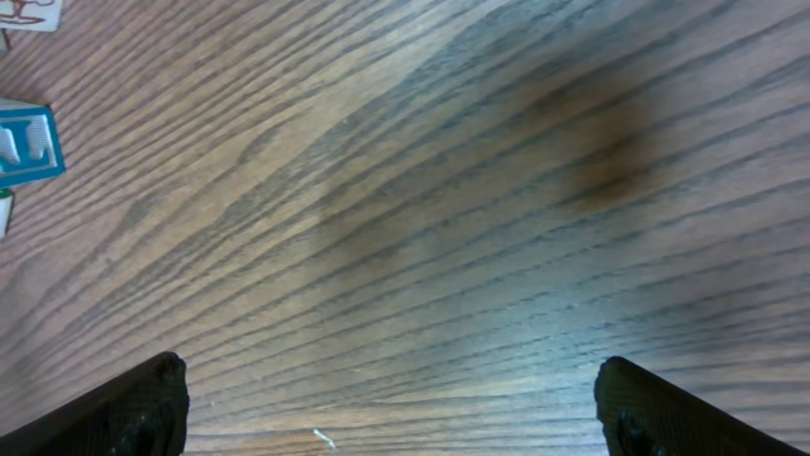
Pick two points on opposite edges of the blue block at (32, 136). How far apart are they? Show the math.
Physical span ≈ 3.1 cm
Opposite edges: (32, 105), (32, 180)
Apparent span = 180 − 105 = 75 px
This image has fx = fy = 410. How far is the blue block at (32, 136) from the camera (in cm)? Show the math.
Distance from the camera = focal length × physical span ÷ apparent span = 410 × 3.1 ÷ 75 = 16.9 cm
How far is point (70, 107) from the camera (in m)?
0.17
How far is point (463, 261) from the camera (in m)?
0.14
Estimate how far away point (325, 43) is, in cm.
12.9
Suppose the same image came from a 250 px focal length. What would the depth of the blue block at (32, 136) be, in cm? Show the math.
Distance from the camera = focal length × physical span ÷ apparent span = 250 × 3.1 ÷ 75 = 10.3 cm
